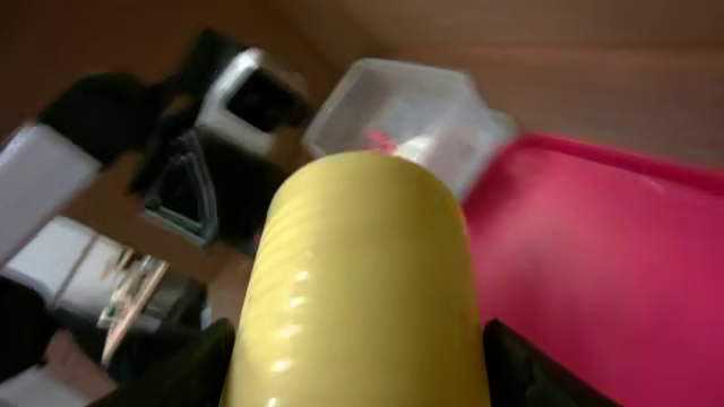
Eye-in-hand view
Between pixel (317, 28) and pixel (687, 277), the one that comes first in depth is pixel (687, 277).
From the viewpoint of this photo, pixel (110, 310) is 1938 millimetres away.
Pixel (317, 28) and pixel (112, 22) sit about 425 millimetres from each other.
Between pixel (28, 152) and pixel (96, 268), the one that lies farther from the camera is pixel (96, 268).
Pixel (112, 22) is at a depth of 727 millimetres.
